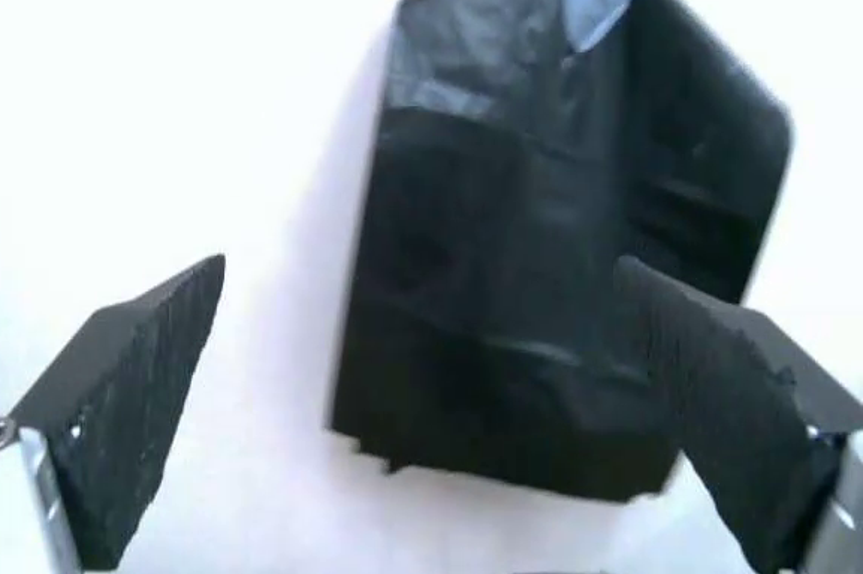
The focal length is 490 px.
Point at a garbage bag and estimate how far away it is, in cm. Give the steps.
Position in the image: (569, 124)
Edge pixels: (373, 168), (764, 231)
Size in pixels = √((764 - 373)² + (231 - 168)²) = 396 px
Actual size ≈ 29.6 cm
Distance = focal length · actual size / size in pixels = 490 · 29.6 / 396 = 36.6 cm
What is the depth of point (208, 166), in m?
0.41
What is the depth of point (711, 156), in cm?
36.5
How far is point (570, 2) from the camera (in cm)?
35.8
